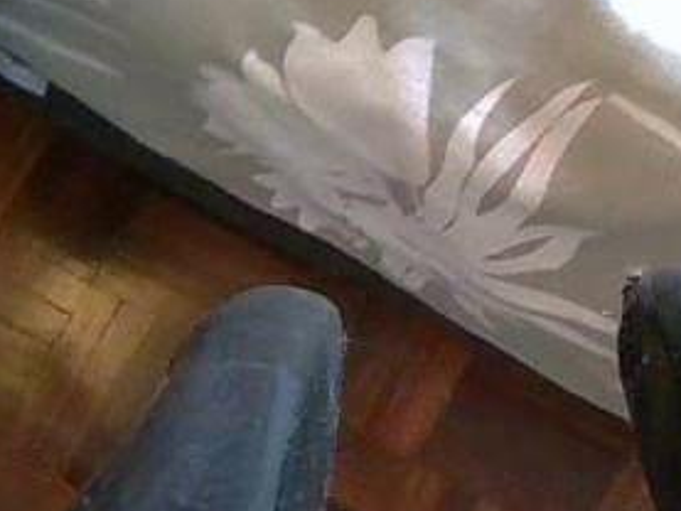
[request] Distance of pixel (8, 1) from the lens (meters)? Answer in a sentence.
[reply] I'd estimate 0.347 m.
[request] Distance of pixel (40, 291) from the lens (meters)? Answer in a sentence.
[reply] I'd estimate 0.687 m.
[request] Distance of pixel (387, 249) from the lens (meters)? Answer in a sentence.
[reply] I'd estimate 0.384 m.
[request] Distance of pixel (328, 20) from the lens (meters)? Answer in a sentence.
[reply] I'd estimate 0.292 m.
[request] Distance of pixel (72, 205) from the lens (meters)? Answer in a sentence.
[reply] I'd estimate 0.693 m.
